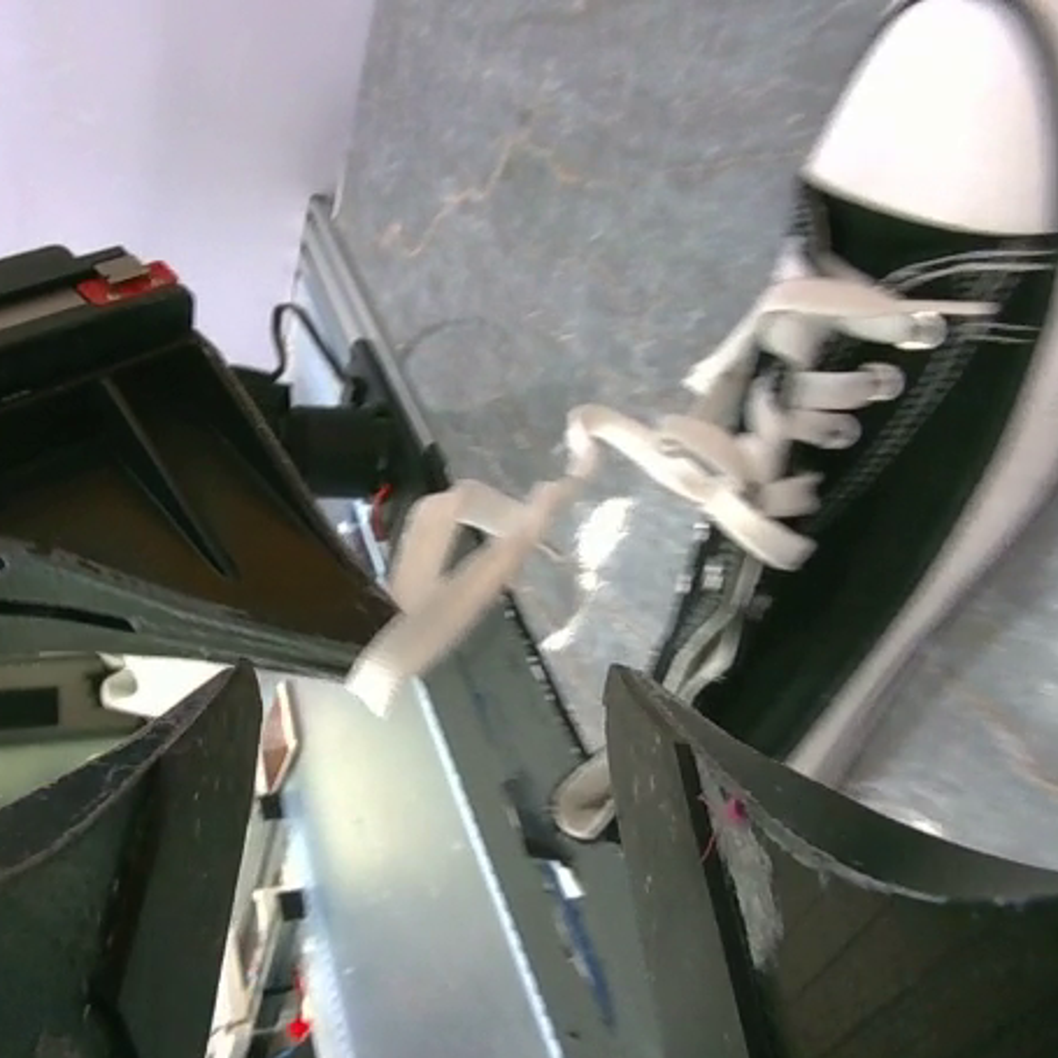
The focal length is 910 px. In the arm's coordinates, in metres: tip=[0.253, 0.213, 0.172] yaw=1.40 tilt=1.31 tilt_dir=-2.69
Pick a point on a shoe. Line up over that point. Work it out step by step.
Shoe: at (952, 324)
Where the gripper would land: (1048, 653)
Gap right in the picture ≈ 0.006 m, after correcting for the viewing angle (in raw pixels, the point is left of the landing spot)
Gap up in the picture ≈ 0.074 m
Picture right, in the arm's axes = (cos(yaw), sin(yaw)) = (cos(1.40), sin(1.40)) = (0.170, 0.985)
Picture up, in the arm's axes = (-sin(yaw), cos(yaw)) = (-0.985, 0.170)
Move = gap right × picture right + gap up × picture up = 0.006 × (0.170, 0.985) + 0.074 × (-0.985, 0.170) = (-0.072, 0.018) m
Goal = tip + move = (0.253, 0.213) + (-0.072, 0.018) = (0.181, 0.231) m
Distance to move = √((-0.072)² + 0.018²) = 0.074 m
Lined up before moving (within 0.02 m)? 0.074 ≥ 0.02, so no
